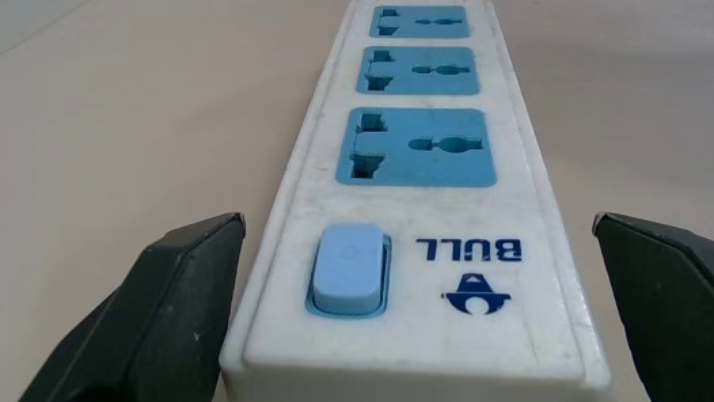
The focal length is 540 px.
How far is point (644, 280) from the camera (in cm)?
8.5
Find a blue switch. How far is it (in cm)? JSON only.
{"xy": [348, 285], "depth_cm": 8.2}
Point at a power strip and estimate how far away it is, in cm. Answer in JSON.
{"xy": [411, 340], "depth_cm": 7.7}
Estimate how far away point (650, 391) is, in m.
0.083
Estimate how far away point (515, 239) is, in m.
0.094
